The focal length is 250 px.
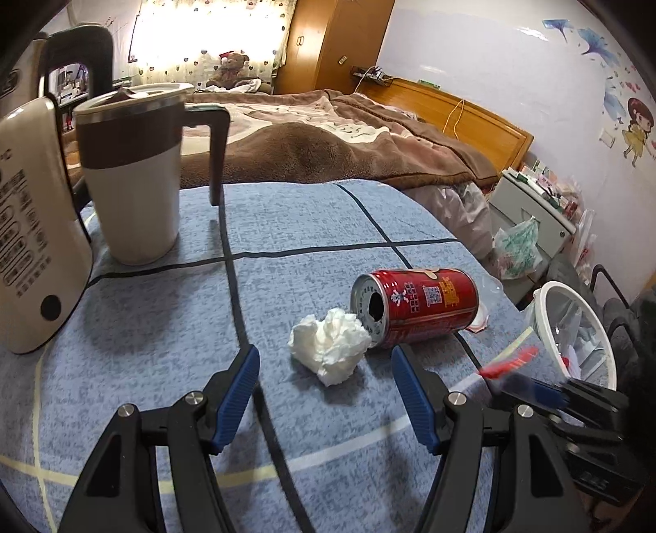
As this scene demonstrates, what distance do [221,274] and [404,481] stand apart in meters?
0.186

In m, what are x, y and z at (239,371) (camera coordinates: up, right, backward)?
(-0.036, -0.034, -0.093)

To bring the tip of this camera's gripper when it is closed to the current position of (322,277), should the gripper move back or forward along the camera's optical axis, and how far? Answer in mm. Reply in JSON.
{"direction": "forward", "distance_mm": 70}

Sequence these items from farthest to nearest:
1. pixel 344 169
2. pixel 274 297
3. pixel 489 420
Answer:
pixel 344 169 > pixel 274 297 > pixel 489 420

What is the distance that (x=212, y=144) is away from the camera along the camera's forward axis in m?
0.162

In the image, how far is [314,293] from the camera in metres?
0.187

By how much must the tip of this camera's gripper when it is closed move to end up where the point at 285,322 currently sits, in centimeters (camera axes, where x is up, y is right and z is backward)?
(0.8, -2.5, -3.3)

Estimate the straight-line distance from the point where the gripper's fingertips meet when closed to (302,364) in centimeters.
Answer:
2.5

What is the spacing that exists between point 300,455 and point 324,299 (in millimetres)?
109

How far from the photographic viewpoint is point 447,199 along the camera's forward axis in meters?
0.681

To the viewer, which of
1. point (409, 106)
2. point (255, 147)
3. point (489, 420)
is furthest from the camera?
point (409, 106)

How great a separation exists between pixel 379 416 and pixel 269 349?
78 millimetres

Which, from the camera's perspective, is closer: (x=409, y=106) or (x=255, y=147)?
(x=255, y=147)

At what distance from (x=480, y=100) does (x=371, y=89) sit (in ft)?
2.957

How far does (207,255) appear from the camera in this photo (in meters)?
0.190

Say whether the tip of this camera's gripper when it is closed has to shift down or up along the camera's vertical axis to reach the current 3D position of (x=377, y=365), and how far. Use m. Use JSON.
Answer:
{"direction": "down", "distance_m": 0.020}

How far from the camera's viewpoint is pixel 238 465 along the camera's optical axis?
96 millimetres

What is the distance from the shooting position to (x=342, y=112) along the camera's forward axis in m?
1.330

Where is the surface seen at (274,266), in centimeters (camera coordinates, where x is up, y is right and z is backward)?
(1.2, -4.0, -19.7)

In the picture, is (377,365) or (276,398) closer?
(276,398)

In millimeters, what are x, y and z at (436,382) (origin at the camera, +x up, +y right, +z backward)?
(-38, 42, -83)

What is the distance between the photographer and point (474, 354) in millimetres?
177

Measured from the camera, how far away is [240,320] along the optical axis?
15.6 centimetres

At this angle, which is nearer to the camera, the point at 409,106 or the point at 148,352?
the point at 148,352

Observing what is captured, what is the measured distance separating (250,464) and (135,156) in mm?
186

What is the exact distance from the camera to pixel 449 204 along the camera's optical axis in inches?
27.54

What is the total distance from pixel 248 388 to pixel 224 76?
8.417 ft
